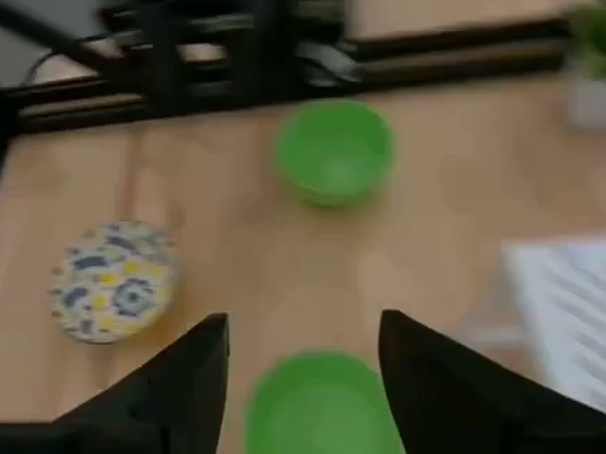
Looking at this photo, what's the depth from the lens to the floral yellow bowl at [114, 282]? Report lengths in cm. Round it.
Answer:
45 centimetres or so.
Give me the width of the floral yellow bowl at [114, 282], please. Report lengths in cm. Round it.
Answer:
It's about 11 centimetres across.
